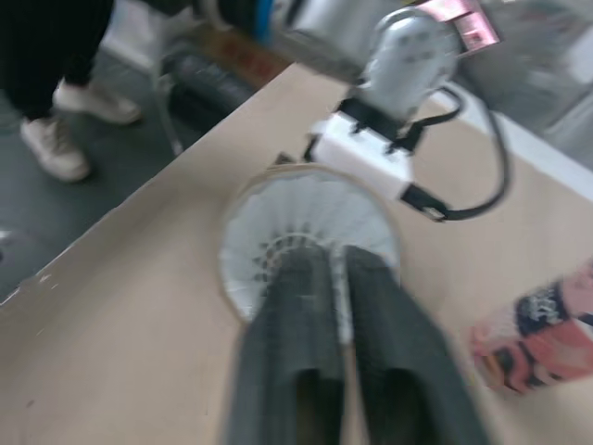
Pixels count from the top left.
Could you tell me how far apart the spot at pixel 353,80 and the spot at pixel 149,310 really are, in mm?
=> That's roughly 204 mm.
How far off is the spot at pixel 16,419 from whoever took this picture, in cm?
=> That's 18.0 cm.
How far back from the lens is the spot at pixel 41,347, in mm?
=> The spot at pixel 41,347 sits about 201 mm away.
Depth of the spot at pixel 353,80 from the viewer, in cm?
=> The camera is 24.7 cm from the spot at pixel 353,80.
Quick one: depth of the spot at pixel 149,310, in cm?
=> Approximately 23.2 cm.
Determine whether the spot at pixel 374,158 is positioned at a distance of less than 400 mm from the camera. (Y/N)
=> Y.
